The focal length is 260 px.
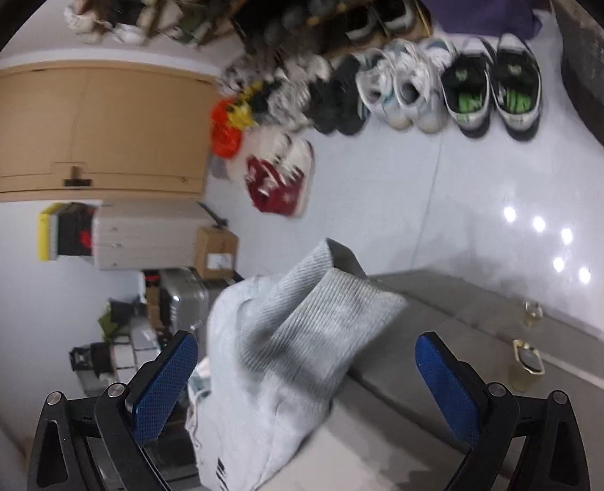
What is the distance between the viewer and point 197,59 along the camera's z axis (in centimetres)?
124.8

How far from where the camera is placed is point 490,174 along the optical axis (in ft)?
1.37

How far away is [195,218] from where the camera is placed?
49.50 inches

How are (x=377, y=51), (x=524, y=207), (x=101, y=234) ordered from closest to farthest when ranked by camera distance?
(x=524, y=207), (x=377, y=51), (x=101, y=234)

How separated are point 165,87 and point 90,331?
1.70 m

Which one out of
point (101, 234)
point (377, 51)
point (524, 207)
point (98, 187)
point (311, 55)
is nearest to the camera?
point (524, 207)

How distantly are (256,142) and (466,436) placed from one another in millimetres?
1202

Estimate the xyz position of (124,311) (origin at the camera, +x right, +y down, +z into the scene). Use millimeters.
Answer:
(-1097, 391, 1312)

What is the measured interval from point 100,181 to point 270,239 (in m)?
1.17

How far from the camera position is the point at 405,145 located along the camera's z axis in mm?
584

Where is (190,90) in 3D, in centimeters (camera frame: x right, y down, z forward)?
(-72.8, -101.8, 137.9)

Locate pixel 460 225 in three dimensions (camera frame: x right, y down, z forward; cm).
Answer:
(33.0, -4.5, 47.7)

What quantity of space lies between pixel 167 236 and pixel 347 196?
3.058ft

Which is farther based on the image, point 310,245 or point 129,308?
point 129,308

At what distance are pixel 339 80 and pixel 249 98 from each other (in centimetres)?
49.3

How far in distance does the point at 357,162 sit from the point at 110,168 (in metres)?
1.43

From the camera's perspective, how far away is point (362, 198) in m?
0.69

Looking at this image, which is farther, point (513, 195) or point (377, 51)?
point (377, 51)

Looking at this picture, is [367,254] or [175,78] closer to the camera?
[367,254]

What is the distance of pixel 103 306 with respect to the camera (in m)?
1.38

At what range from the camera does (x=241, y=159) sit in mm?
1225

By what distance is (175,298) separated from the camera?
1088 mm

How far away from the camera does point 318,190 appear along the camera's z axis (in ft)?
2.71
